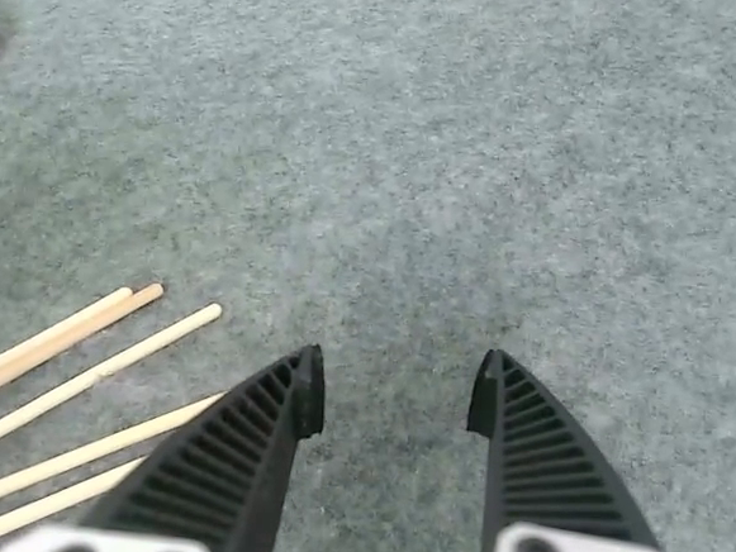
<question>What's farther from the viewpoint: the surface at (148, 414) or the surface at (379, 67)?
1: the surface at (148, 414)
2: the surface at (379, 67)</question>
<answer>2: the surface at (379, 67)</answer>
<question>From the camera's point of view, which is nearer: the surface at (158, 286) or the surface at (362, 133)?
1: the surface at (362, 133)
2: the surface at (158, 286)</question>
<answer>2: the surface at (158, 286)</answer>
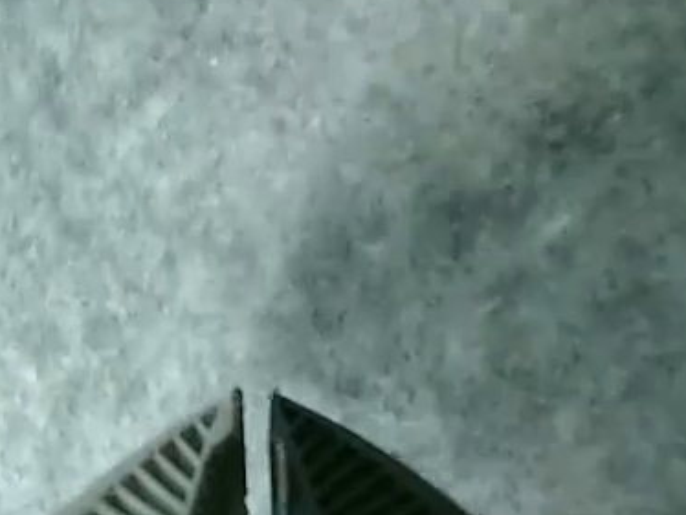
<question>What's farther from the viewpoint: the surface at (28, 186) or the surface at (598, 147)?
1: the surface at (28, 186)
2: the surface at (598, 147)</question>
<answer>1: the surface at (28, 186)</answer>
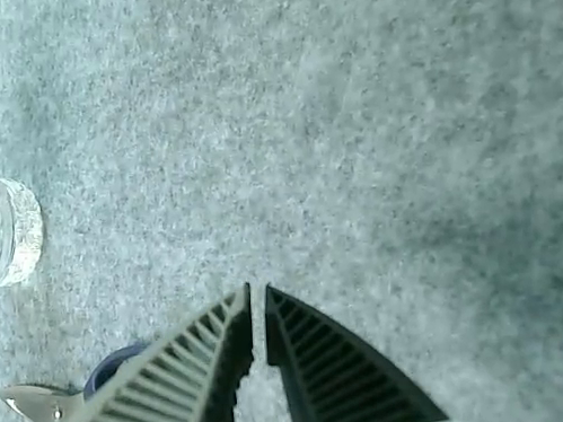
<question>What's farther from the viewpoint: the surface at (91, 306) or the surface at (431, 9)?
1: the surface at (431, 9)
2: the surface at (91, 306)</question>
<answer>2: the surface at (91, 306)</answer>
